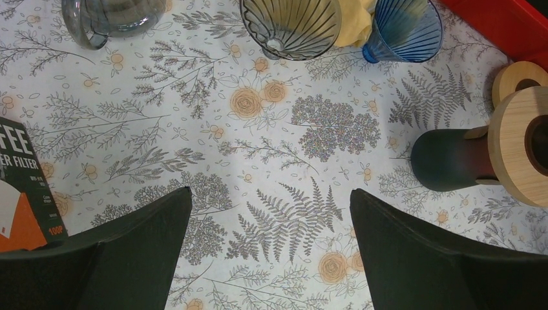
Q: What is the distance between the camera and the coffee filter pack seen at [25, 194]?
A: 24.9 cm
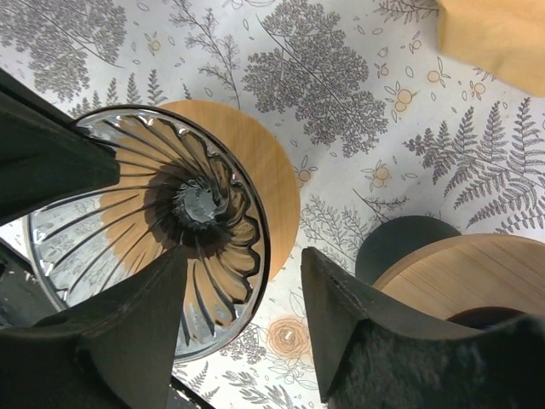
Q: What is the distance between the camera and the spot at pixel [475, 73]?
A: 28.0 cm
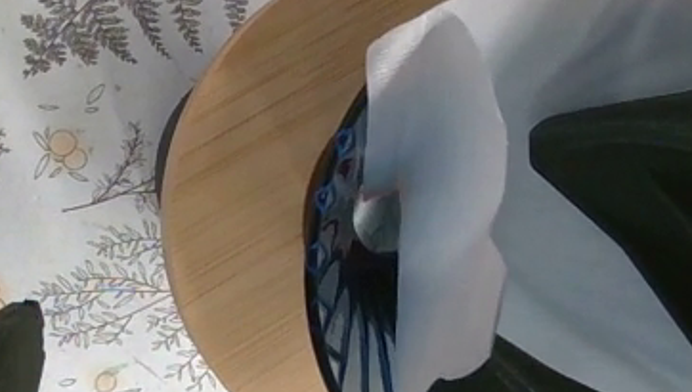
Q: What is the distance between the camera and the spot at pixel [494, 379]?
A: 11.2 cm
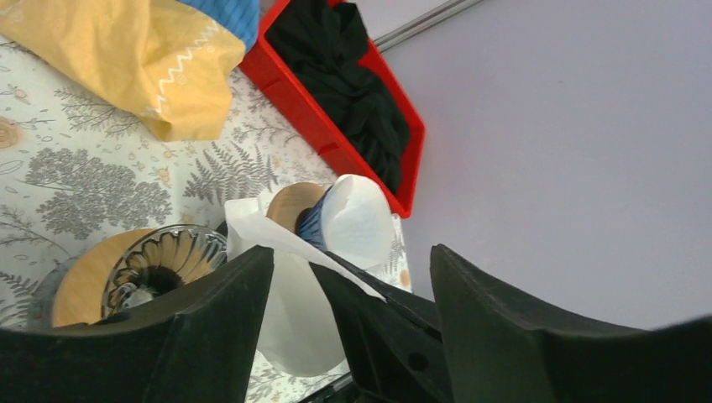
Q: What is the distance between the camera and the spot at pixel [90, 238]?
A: 35.1 cm
